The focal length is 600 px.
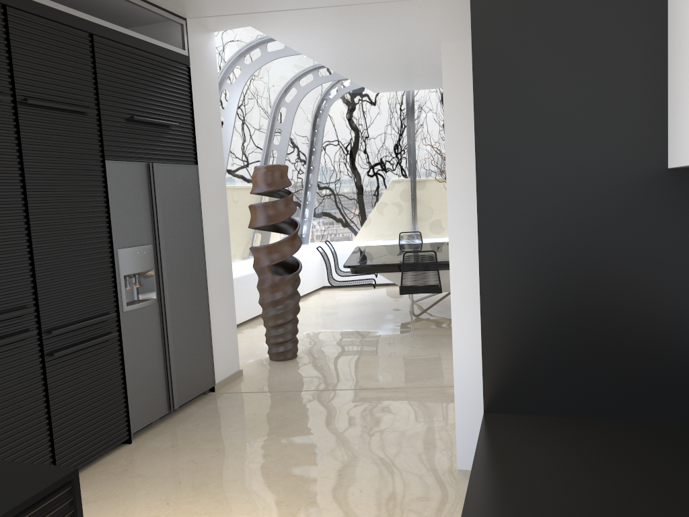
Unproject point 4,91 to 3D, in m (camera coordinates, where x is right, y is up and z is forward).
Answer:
(-1.70, 0.84, 2.99)

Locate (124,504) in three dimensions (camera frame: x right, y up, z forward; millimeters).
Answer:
(-1124, -1255, 3044)

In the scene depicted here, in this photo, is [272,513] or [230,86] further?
[230,86]

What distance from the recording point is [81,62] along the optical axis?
349 centimetres

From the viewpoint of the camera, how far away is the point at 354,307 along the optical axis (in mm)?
8136

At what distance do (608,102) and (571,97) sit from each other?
91 mm

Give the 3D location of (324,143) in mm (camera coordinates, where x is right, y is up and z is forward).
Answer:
(-324, 1881, 9728)

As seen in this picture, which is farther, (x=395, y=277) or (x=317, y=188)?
(x=317, y=188)

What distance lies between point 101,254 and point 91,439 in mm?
1100

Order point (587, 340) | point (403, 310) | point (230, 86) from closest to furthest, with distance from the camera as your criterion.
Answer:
point (587, 340), point (230, 86), point (403, 310)

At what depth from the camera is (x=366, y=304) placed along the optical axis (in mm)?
8282

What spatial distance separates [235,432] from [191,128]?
2269mm

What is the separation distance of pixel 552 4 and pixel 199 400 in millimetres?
3888

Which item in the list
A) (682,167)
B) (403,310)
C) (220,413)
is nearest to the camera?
(682,167)

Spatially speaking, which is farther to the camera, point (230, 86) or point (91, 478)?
point (230, 86)

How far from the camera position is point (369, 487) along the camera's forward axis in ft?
10.1

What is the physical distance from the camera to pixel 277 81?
7.75 m

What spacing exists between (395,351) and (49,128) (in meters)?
3.62

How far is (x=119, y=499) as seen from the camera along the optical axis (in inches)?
122

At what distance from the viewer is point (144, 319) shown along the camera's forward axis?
3.98 metres

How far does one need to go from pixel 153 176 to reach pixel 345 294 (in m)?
5.45

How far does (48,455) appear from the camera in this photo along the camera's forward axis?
10.5ft

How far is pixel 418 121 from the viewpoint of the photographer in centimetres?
951
